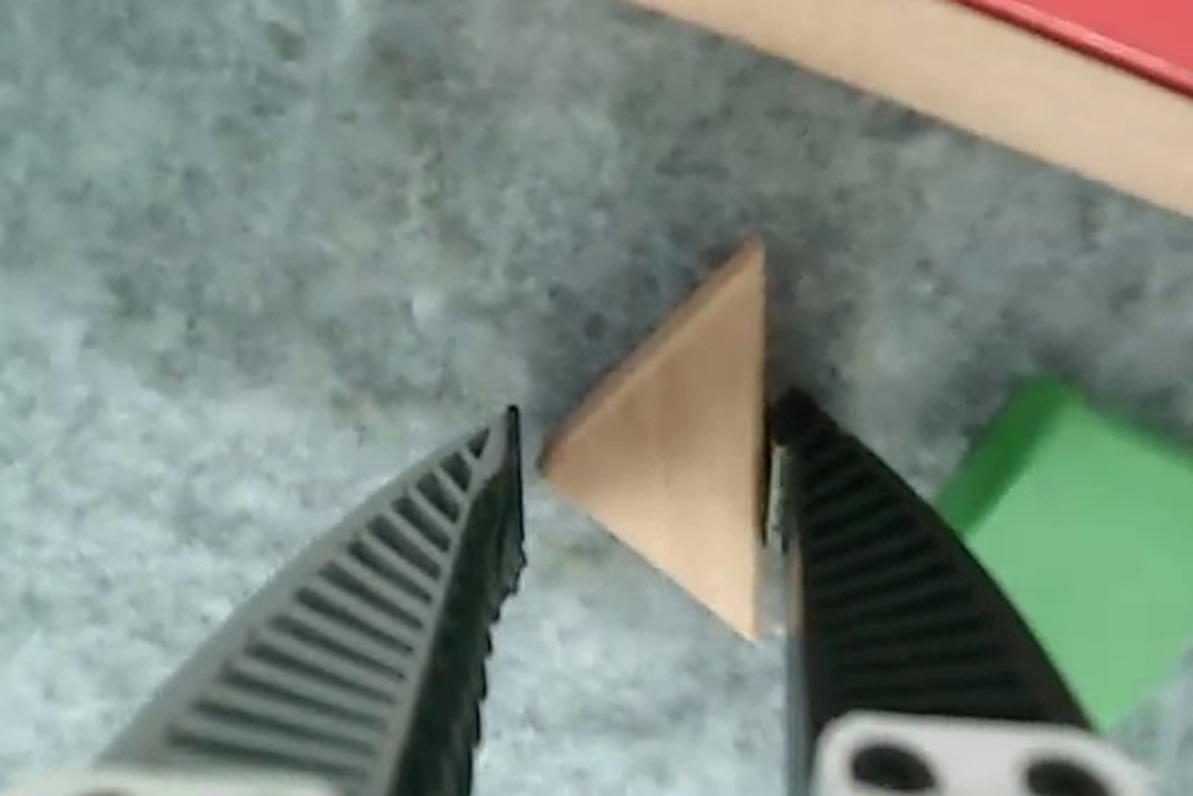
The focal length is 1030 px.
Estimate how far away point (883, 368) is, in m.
0.129
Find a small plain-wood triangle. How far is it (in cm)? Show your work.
Pixel: (671, 448)
Edges: (553, 441), (765, 441)
Apparent size = 765 - 553 = 212 px
Actual size: about 2.6 cm
Depth = focal length * actual size / apparent size = 1030 * 2.6 / 212 = 12.6 cm
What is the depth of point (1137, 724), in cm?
14.1
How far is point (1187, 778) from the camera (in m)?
0.145
